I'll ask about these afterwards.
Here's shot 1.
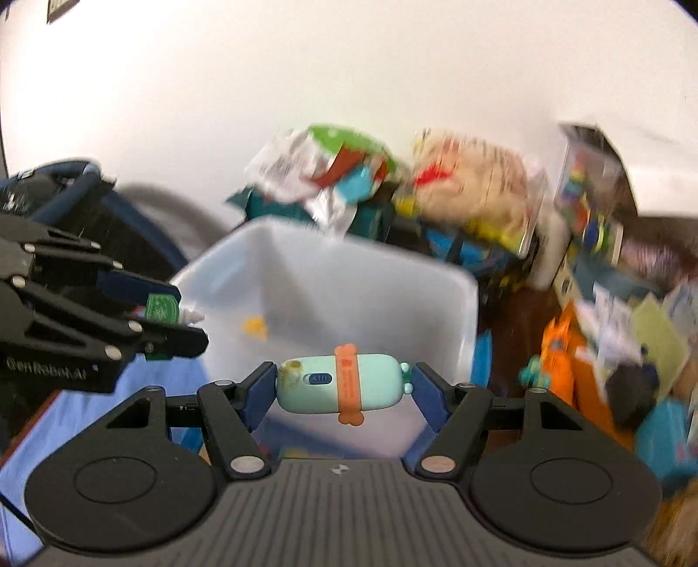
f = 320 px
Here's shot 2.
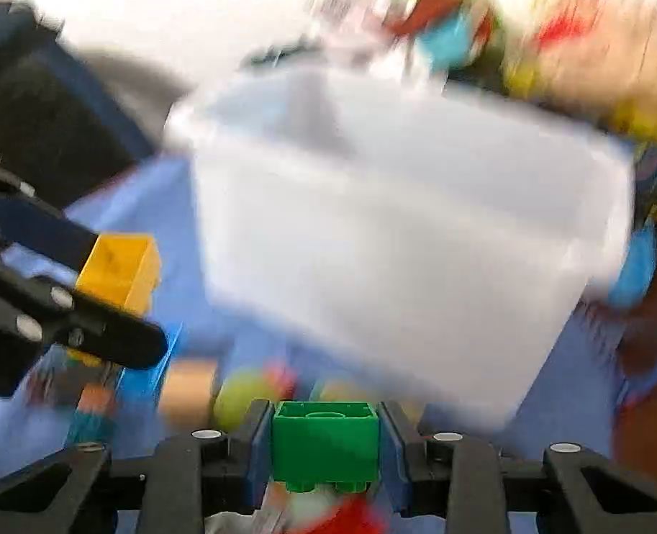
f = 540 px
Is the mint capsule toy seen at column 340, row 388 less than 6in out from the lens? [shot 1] Yes.
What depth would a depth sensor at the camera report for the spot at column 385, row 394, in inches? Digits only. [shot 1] 5.0
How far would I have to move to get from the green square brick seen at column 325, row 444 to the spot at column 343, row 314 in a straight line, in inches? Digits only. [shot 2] 7.8
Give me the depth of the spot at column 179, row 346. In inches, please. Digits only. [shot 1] 5.3
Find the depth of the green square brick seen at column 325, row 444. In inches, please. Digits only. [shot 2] 4.8
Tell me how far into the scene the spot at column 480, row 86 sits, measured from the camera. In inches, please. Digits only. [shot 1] 19.7
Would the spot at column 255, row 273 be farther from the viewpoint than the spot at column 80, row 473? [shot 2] Yes.
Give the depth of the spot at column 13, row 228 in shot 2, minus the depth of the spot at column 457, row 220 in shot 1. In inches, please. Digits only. -11.8
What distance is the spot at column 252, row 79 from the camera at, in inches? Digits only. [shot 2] 14.5
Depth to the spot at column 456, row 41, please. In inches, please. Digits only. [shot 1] 18.1
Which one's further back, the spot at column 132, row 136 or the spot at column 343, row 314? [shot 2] spot at column 132, row 136
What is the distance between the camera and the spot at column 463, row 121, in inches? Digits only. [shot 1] 21.9
